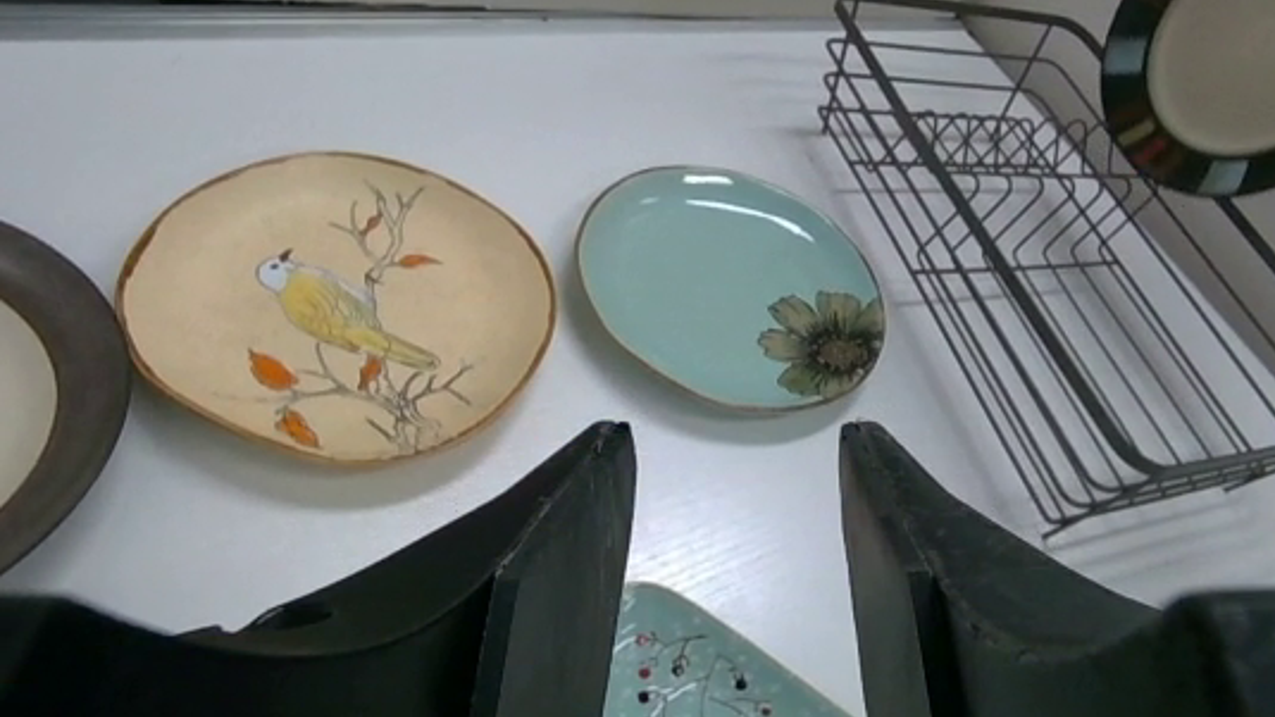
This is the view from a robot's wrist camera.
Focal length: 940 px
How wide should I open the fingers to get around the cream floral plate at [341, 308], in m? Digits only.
0.19
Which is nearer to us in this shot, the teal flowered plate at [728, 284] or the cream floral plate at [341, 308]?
cream floral plate
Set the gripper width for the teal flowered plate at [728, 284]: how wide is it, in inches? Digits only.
8
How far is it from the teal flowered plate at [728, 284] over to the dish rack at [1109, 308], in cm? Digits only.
32
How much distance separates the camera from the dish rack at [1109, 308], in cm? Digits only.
73
